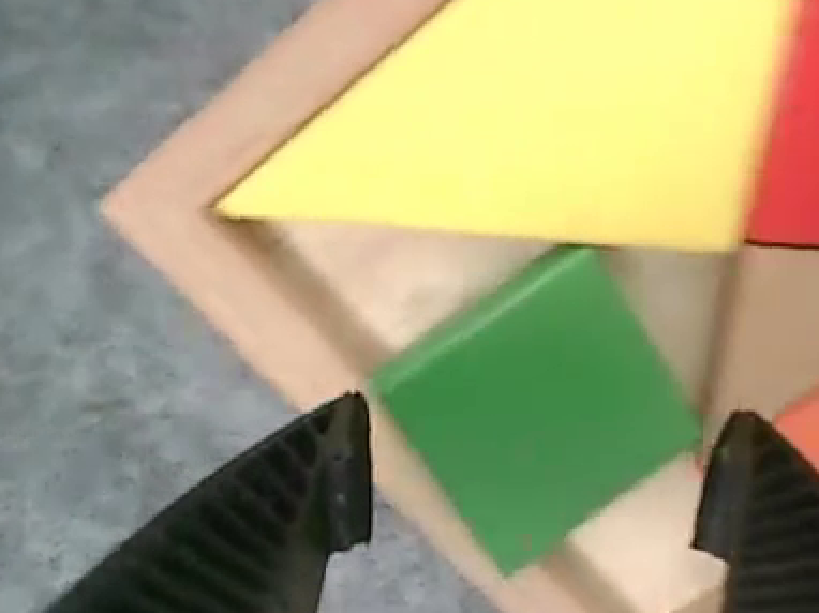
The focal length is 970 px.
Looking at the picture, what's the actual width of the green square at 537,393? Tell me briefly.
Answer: 37 mm or so.
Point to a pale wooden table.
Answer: The camera can't see the pale wooden table from here.
